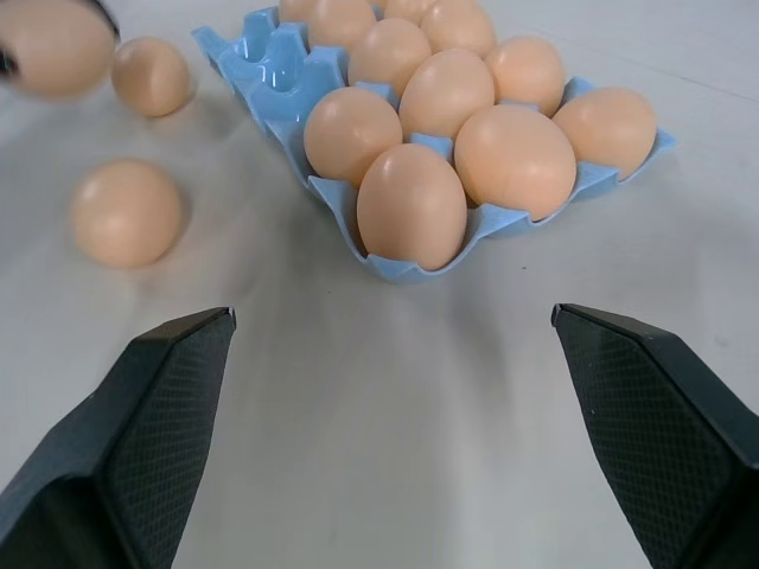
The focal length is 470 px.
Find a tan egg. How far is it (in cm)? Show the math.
Location: (127, 204)
Edge pixels: (126, 159), (126, 268)
Apparent size = 268 − 159 = 109 px
True size ≈ 4.5 cm
Depth = focal length × true size ÷ apparent size = 470 × 4.5 ÷ 109 = 19.4 cm
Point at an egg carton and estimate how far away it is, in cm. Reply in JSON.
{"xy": [267, 65], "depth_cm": 26.7}
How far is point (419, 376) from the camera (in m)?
0.161
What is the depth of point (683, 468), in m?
0.062
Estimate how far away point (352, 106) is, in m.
0.181
